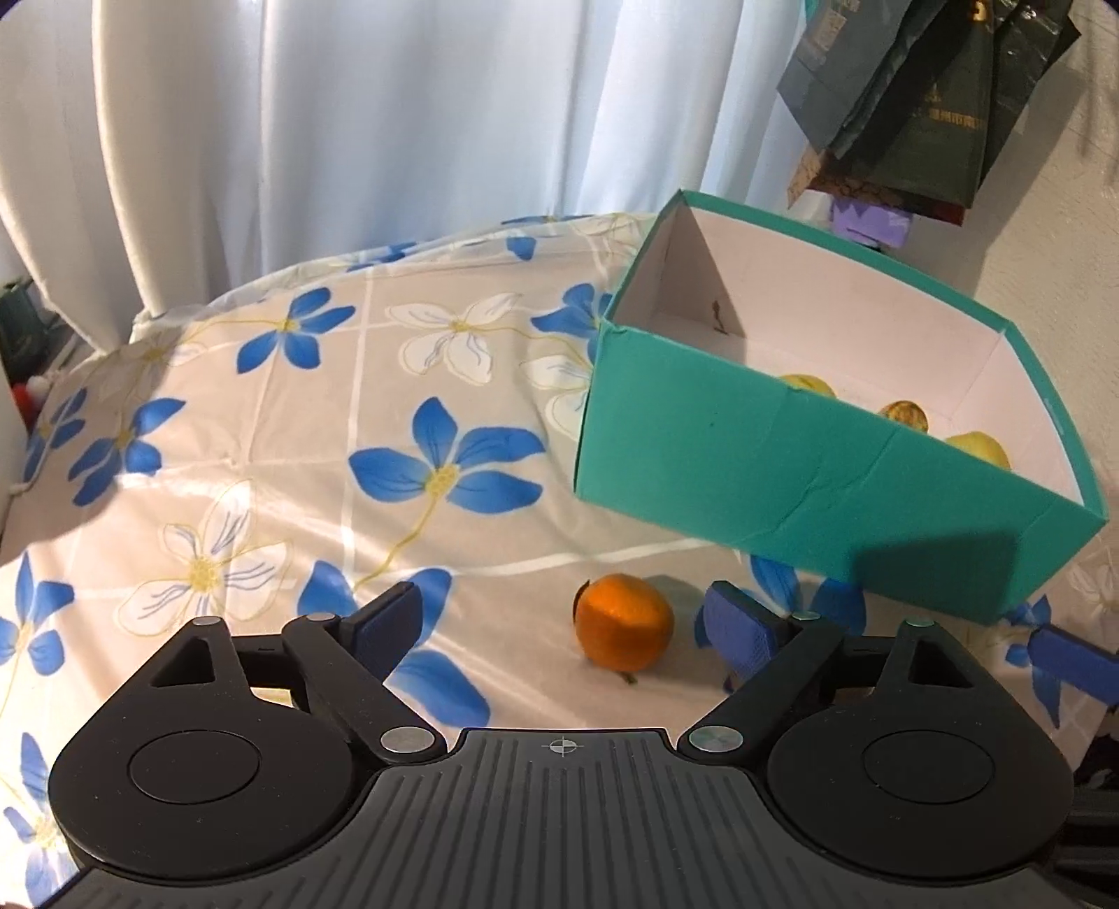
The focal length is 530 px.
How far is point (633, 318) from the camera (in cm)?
28.8
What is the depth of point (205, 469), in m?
0.26
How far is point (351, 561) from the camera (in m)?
0.24
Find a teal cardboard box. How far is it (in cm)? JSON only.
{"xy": [804, 469], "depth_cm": 20.7}
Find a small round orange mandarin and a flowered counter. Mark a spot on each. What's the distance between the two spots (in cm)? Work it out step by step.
Small round orange mandarin: pixel (624, 620), depth ≈ 19.6 cm
Flowered counter: pixel (294, 448), depth ≈ 28.1 cm
Gap across the image ≈ 19.5 cm
Depth gap = 28.1 - 19.6 = 8.5 cm
Straight-line distance = sqrt(gap across the image^2 + depth gap^2) = sqrt(19.5^2 + 8.5^2) = 21.3 cm
